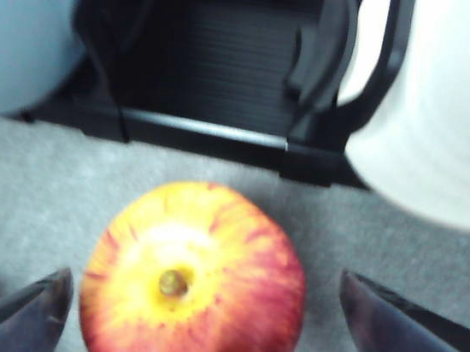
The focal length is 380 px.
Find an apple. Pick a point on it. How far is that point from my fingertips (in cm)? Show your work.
Where the fingertips would meet: pixel (208, 278), depth ≈ 13.4 cm
Apple: pixel (193, 290), depth ≈ 10.5 cm
Ahead = object depth - fingertip depth = 10.5 - 13.4 = -2.9 cm
Right of the fingertips ≈ -0.4 cm
Down from the fingertips ≈ -0.2 cm
Total distance = sqrt(ahead^2 + right^2 + down^2) = sqrt((-2.9)^2 + (-0.4)^2 + (-0.2)^2) = 2.9 cm
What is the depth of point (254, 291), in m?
0.10
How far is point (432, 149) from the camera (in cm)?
14.6
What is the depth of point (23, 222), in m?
0.19
